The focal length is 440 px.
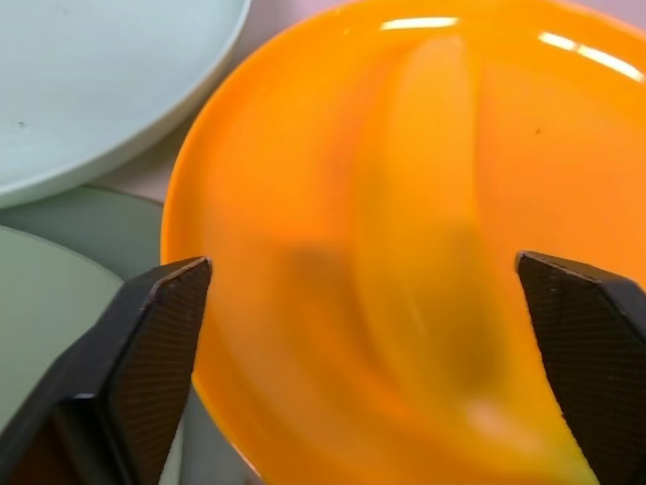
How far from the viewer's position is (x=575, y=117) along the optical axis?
168 mm

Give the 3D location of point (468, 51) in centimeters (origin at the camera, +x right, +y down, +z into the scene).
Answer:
(5.8, -7.6, 17.4)

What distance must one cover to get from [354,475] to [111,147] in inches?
4.49

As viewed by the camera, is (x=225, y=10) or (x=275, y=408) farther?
(x=225, y=10)

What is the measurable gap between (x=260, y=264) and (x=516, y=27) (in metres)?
0.141

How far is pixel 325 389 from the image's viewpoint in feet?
0.390

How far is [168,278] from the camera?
3.08 inches

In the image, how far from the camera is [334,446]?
0.363 ft

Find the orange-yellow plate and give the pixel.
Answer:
(591,150)

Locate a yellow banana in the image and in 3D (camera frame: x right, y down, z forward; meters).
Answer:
(436,236), at (0.035, -0.002, 0.133)

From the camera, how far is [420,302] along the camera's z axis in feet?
0.411

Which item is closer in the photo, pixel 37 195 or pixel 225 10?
pixel 37 195

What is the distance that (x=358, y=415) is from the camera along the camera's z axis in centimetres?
11.6

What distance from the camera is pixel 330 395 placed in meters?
0.118

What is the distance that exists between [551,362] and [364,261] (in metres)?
0.061

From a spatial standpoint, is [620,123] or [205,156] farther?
[620,123]

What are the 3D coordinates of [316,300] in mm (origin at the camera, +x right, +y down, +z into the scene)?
(-2, 17, 131)

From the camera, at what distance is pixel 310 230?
0.465 ft

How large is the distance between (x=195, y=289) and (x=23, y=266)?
0.085 m
